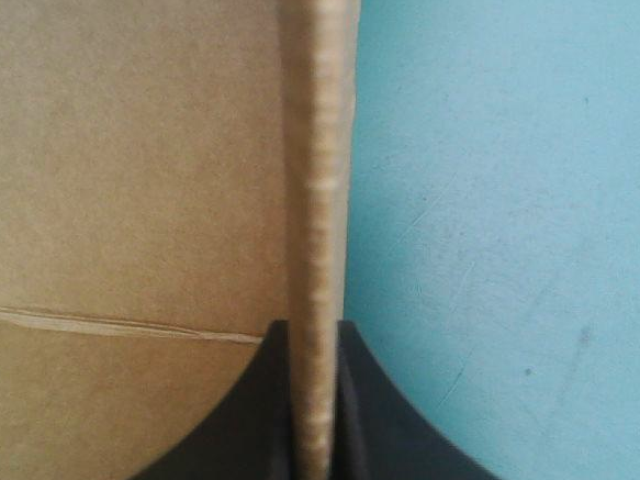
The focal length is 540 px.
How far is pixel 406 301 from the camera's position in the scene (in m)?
0.338

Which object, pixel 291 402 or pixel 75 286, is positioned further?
pixel 75 286

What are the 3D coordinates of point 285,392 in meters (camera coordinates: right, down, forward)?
(-0.006, 0.025, 0.089)

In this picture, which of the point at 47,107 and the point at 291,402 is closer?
the point at 291,402

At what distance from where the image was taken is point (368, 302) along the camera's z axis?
1.120 ft

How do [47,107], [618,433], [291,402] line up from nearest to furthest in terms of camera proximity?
[291,402]
[47,107]
[618,433]

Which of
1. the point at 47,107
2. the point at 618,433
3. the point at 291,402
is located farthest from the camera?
the point at 618,433

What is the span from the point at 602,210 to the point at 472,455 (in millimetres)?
163

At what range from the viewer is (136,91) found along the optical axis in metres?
0.192

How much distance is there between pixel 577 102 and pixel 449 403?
204mm

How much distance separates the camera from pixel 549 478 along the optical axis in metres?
0.309

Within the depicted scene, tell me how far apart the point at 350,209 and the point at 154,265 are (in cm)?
16.8

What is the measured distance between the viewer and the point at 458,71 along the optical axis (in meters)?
0.362

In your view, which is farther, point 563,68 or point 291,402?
point 563,68

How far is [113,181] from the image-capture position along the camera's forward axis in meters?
0.202

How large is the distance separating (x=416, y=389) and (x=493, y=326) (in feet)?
0.193

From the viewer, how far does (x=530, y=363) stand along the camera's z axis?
1.055 ft

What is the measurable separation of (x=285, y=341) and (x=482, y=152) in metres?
0.276

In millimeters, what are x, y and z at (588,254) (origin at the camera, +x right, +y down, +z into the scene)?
(159, 8, 328)

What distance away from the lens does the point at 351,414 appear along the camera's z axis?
3.27 inches

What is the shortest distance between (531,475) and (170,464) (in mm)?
295

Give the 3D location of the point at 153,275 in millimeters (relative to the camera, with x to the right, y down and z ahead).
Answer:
(-66, 14, 215)

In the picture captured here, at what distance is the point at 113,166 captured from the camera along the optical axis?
0.657ft
